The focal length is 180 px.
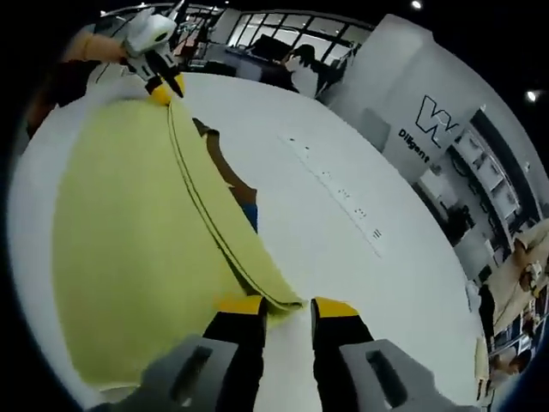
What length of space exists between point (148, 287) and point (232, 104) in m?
0.383

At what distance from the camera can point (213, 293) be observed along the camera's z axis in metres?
0.109

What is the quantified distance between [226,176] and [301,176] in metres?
0.116

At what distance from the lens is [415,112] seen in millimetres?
1522

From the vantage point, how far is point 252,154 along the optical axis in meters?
0.239

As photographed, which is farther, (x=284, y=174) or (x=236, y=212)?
(x=284, y=174)

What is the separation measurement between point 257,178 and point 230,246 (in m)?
0.104

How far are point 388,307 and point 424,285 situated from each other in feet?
0.498

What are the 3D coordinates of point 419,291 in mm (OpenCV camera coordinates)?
(235, 133, 229)

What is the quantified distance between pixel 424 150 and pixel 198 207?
8.068 ft

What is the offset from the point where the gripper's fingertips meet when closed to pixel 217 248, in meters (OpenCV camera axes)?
(-0.063, -0.029, 0.005)

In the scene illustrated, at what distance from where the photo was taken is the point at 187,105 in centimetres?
25.9

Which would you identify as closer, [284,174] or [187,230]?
[187,230]

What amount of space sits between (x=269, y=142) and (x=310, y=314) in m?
0.256

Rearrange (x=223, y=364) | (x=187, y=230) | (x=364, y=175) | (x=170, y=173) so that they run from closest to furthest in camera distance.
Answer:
(x=223, y=364) < (x=187, y=230) < (x=170, y=173) < (x=364, y=175)

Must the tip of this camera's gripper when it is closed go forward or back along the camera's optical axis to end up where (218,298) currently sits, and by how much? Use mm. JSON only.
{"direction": "back", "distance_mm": 19}

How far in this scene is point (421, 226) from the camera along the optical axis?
41.8 centimetres

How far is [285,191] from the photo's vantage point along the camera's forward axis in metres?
0.220

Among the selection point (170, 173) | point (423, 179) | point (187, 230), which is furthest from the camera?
point (423, 179)

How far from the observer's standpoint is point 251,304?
88 millimetres

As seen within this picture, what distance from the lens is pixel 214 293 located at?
11.0cm

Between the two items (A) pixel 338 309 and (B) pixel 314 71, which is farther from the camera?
(B) pixel 314 71

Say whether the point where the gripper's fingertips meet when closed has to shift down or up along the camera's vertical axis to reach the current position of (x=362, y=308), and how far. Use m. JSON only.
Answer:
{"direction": "down", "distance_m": 0.044}

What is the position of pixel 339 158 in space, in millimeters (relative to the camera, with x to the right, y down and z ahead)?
(124, -128, 383)

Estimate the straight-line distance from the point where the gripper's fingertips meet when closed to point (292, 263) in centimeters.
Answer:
3.6

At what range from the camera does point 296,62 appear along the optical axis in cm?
130.8

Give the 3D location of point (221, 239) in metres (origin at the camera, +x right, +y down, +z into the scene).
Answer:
(-0.050, 0.020, 0.136)
